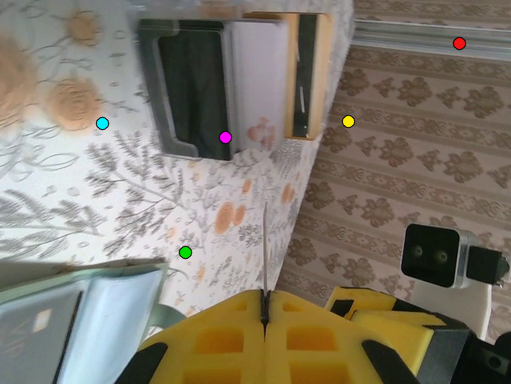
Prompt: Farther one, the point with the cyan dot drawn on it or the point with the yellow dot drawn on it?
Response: the point with the yellow dot drawn on it

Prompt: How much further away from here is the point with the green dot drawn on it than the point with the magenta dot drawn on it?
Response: 98 mm

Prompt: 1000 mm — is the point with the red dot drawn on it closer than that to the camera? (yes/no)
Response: yes

